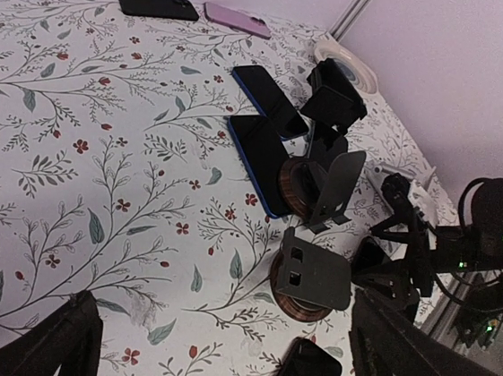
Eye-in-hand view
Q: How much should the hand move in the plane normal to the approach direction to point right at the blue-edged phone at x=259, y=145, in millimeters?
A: The sideways and vertical offset from the gripper's axis to the blue-edged phone at x=259, y=145 is 44 mm to the right and 68 mm down.
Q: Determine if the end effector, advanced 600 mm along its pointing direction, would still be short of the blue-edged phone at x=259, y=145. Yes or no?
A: No
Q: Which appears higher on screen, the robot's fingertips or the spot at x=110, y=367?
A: In the image, the robot's fingertips appear higher than the spot at x=110, y=367.
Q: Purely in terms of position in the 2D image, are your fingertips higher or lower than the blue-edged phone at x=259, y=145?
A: In the 2D image, the fingertips appear lower than the blue-edged phone at x=259, y=145.
